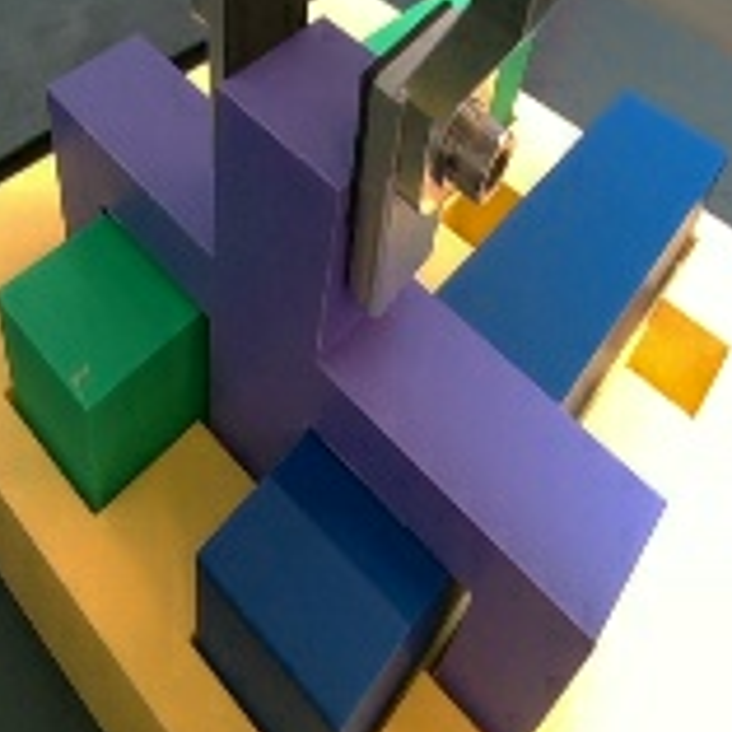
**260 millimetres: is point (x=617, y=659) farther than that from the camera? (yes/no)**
no

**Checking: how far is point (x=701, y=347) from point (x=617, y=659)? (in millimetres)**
around 102 millimetres

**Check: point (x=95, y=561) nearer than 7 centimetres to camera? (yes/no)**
no

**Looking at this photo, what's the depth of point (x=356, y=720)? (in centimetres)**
around 13.5 centimetres

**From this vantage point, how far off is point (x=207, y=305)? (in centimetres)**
around 16.8 centimetres

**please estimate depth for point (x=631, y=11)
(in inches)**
around 19.4 inches

